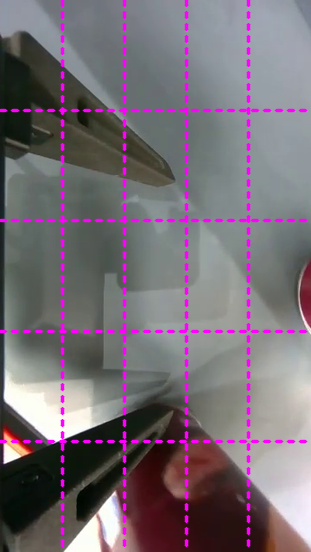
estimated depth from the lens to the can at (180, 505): 8.8 centimetres.
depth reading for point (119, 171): 10.8 centimetres.
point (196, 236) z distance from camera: 16.6 centimetres.
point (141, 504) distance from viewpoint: 9.8 centimetres.
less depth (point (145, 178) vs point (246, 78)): Point (145, 178).
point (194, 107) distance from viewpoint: 16.8 centimetres.
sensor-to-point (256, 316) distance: 17.7 centimetres.
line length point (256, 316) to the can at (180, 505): 11.5 centimetres.
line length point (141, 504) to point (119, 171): 12.0 centimetres.
